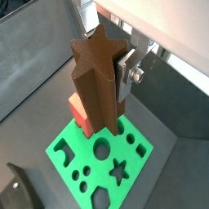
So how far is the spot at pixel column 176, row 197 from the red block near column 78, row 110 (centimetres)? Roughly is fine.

About 30 centimeters.

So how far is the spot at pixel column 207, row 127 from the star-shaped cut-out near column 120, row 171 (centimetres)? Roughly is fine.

About 27 centimeters.

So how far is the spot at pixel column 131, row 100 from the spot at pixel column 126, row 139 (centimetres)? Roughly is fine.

About 13 centimeters.

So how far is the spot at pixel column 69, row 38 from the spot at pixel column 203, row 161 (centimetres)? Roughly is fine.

About 58 centimeters.

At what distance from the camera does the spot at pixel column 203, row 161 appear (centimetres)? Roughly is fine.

About 34 centimeters.

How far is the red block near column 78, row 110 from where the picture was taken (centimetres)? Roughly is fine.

About 31 centimeters.

